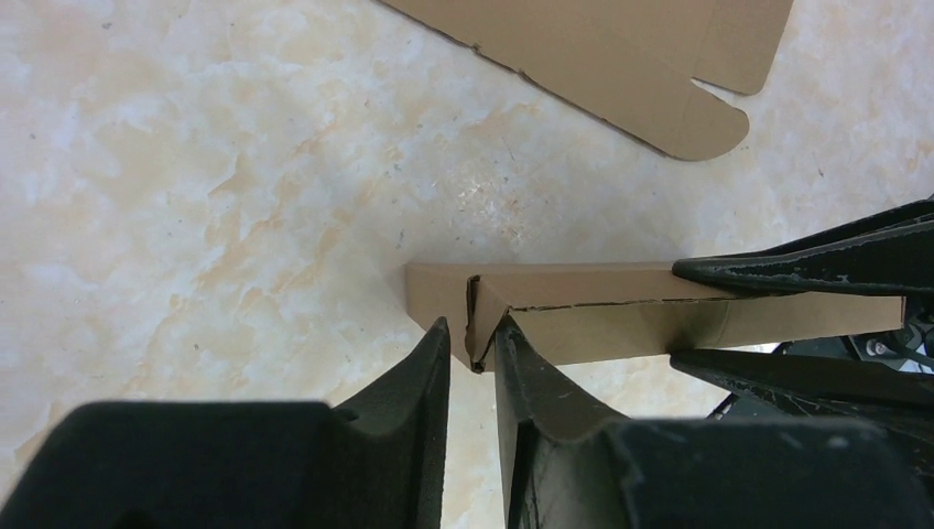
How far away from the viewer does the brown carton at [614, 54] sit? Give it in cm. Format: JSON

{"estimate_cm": 31.4}

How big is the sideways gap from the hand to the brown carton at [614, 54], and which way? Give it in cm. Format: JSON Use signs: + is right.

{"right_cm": 9.2}

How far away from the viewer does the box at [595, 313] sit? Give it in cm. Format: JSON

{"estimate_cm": 15.0}

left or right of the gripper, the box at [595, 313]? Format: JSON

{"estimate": "right"}

